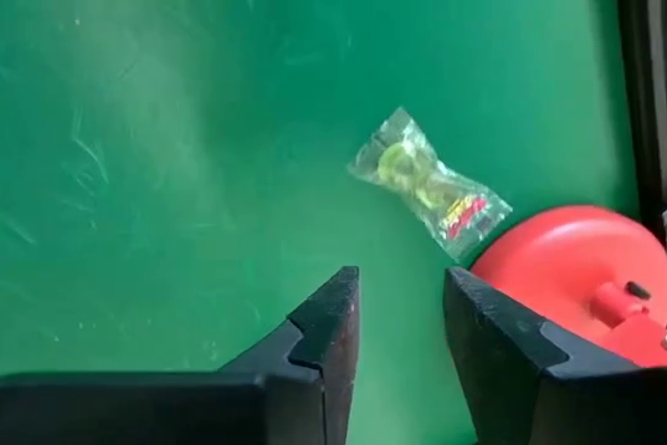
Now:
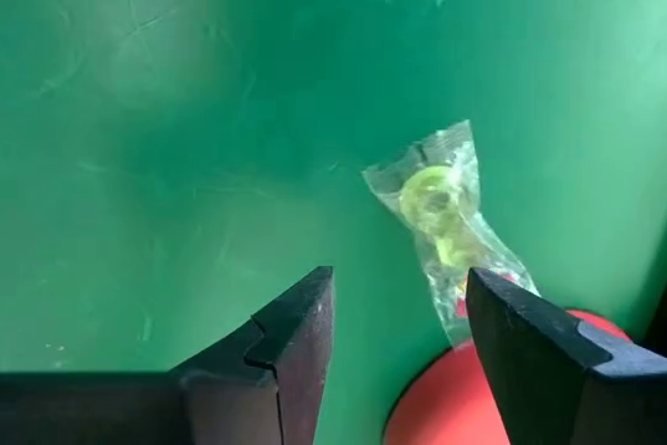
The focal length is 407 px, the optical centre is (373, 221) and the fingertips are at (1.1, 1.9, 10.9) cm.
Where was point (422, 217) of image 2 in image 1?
[399, 181]
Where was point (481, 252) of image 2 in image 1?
[452, 189]
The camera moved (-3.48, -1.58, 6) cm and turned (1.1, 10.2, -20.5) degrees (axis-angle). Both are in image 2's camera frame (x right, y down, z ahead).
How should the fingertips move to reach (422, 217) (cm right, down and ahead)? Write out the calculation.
In image 1: (399, 181)
Lens distortion: small
Corrected for the turn = (399, 181) rotated by (-1.1, -10.2, 20.5) degrees = (339, 187)
Shift in x = 339 - 422 = -83 px
Pixels from centre = 339 - 373 = -34 px
Depth = (focal length * move right - pixels from centre * move ahead) / shift = (407 * (-3.48) - (-34) * 6) / (-83) = (-1416.36 - (-204)) / (-83) = -1212.36 / (-83) = 14.6 cm
Right of the camera = (x - centre x) * depth / focal length = (422 - 373) * 14.6 / 407 = 1.8 cm
Down from the camera = (y - centre y) * depth / focal length = (217 - 221) * 14.6 / 407 = -0.1 cm
Offset = (right, down, depth) - fingertips = (1.8, -0.1, 14.6) - (1.1, 1.9, 10.9) = (0.7, -2.0, 3.7) cm
Is that point where the fingertips would close? no
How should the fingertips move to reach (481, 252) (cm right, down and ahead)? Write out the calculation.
In image 1: (452, 189)
Lens distortion: small
Corrected for the turn = (452, 189) rotated by (-1.1, -10.2, 20.5) degrees = (385, 214)
Shift in x = 385 - 481 = -96 px
Pixels from centre = 385 - 373 = 12 px
Depth = (focal length * move right - pixels from centre * move ahead) / shift = (407 * (-3.48) - 12 * 6) / (-96) = (-1416.36 - 72) / (-96) = -1488.36 / (-96) = 15.5 cm
Right of the camera = (x - centre x) * depth / focal length = (481 - 373) * 15.5 / 407 = 4.1 cm
Down from the camera = (y - centre y) * depth / focal length = (252 - 221) * 15.5 / 407 = 1.2 cm
Offset = (right, down, depth) - fingertips = (4.1, 1.2, 15.5) - (1.1, 1.9, 10.9) = (3.0, -0.7, 4.6) cm
Is that point where the fingertips would close? no
